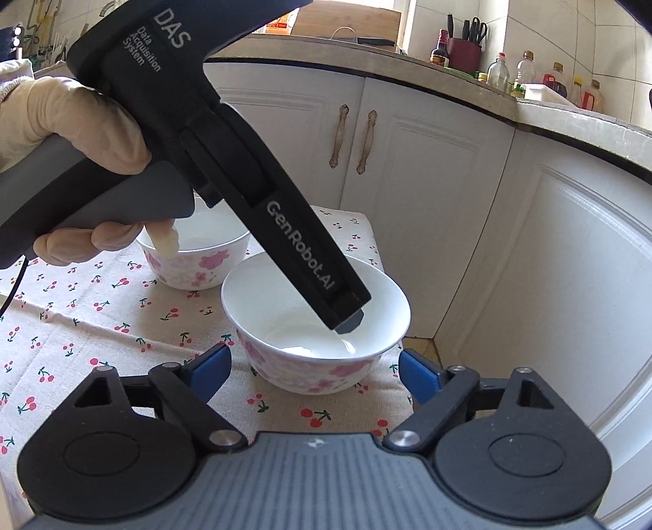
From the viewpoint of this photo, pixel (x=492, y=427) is 5.3 cm away.
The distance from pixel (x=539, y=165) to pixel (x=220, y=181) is 65.5 cm.
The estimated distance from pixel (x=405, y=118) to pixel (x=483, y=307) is 47.6 cm.
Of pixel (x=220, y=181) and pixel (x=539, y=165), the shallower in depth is pixel (x=220, y=181).
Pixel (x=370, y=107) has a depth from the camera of 54.7 cm.
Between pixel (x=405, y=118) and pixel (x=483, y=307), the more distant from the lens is pixel (x=483, y=307).
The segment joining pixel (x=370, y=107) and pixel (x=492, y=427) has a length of 63.2 cm.
